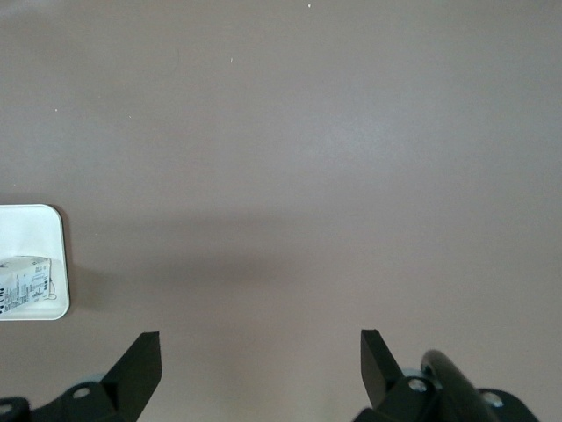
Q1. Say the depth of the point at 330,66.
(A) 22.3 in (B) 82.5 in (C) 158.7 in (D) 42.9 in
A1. A

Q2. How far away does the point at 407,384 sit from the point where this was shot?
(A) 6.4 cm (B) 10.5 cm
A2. B

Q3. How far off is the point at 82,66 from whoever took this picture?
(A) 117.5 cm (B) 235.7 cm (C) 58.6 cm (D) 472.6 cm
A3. C

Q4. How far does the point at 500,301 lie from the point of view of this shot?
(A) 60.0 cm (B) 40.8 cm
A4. A

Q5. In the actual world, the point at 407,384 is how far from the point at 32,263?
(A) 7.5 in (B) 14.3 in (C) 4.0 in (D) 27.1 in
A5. D

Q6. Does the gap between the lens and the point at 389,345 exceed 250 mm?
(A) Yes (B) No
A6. A

